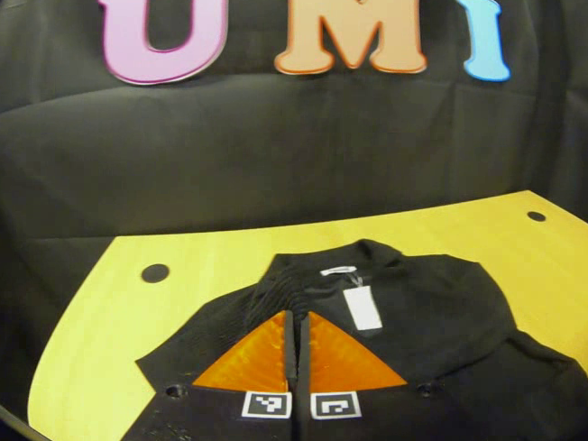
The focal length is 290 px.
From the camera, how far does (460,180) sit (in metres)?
0.614

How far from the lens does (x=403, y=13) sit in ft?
1.255

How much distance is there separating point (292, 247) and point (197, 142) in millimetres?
279

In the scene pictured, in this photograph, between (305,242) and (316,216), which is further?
(316,216)

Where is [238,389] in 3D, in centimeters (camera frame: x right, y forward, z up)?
(-2.1, 8.9, -7.3)

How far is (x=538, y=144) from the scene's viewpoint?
21.54 inches

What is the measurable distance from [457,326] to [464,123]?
1.676 ft

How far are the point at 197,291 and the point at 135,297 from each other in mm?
101

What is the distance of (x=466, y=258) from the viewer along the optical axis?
1.420ft

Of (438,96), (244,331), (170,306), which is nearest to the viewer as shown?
(244,331)

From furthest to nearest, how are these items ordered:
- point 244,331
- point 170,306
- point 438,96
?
point 438,96 > point 170,306 > point 244,331

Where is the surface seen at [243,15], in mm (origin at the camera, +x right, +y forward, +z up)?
(-94, 373, 402)

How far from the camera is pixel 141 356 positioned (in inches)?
10.91

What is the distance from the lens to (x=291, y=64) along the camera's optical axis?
1.416 feet

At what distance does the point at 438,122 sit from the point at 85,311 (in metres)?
0.771

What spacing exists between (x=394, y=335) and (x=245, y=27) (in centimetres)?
57.0

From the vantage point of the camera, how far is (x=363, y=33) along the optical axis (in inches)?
15.99

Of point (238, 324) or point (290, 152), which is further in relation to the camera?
point (290, 152)

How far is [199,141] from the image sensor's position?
0.487m

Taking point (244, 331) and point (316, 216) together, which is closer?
point (244, 331)

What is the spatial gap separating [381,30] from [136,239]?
26.73 inches

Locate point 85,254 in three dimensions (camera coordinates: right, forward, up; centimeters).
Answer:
(-50.3, 55.4, -11.3)

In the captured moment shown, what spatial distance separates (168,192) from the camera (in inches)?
20.71
